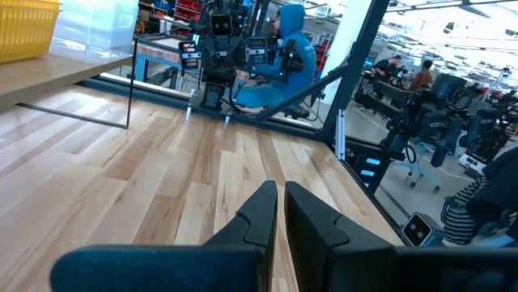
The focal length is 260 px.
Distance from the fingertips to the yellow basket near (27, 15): 34cm.
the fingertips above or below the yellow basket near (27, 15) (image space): Below.
